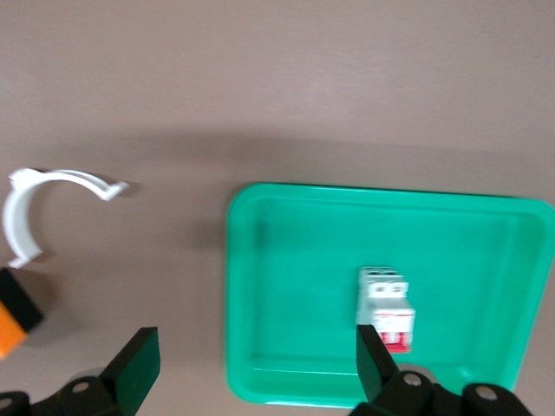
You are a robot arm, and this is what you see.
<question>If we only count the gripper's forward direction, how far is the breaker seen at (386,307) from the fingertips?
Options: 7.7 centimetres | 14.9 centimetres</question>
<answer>14.9 centimetres</answer>
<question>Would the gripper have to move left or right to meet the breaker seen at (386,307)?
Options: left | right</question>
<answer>right</answer>
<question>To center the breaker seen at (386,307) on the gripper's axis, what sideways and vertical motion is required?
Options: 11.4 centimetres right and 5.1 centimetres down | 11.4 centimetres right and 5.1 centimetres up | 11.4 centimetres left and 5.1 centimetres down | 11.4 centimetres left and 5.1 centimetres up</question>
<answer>11.4 centimetres right and 5.1 centimetres down</answer>
